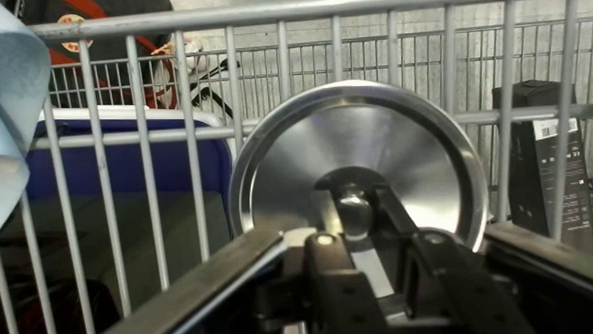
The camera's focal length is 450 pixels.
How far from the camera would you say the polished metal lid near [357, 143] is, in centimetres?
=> About 17.5 centimetres
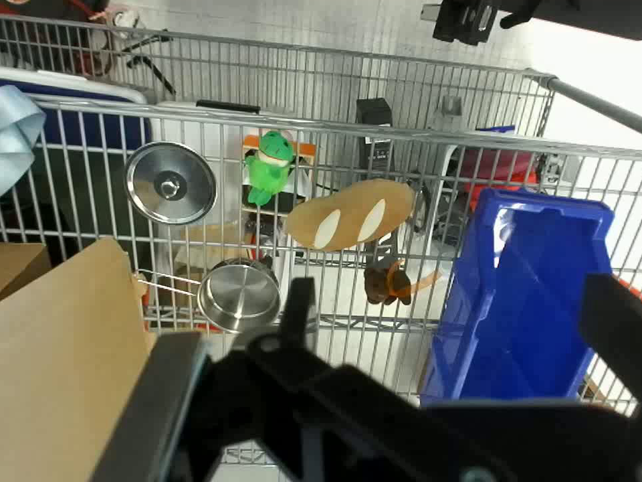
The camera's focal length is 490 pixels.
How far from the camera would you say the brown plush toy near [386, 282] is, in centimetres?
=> About 62.7 centimetres
